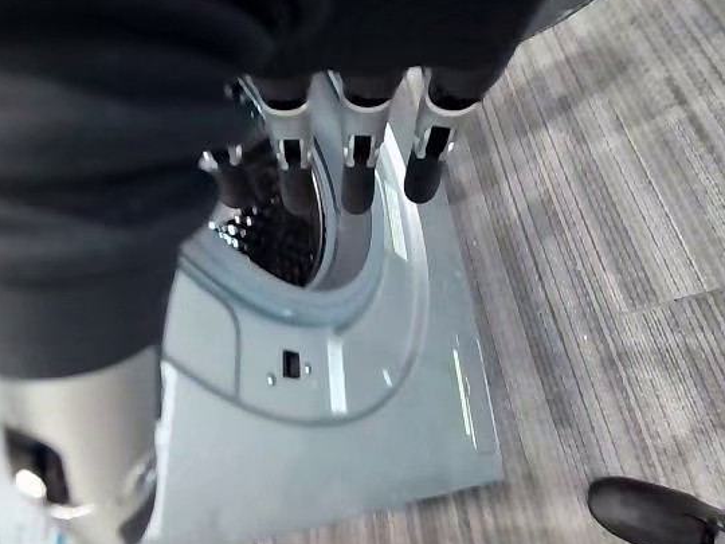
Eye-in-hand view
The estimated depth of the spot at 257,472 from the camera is 0.228 metres.
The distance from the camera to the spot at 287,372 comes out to 0.274 metres.
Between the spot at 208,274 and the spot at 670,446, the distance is 0.506 metres.
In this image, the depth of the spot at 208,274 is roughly 0.253 metres.
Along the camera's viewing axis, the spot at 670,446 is 0.453 metres out.
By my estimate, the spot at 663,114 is 0.565 metres from the camera.
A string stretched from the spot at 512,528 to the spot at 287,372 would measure 0.421 metres.
